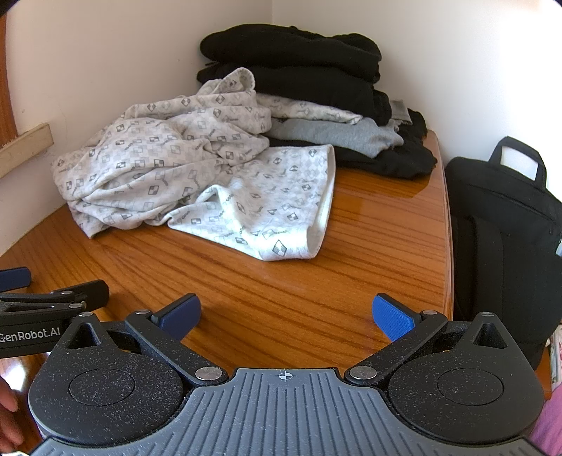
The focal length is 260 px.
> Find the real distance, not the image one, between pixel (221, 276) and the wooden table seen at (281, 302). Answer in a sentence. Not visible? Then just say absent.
It's about 49 millimetres.
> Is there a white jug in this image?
no
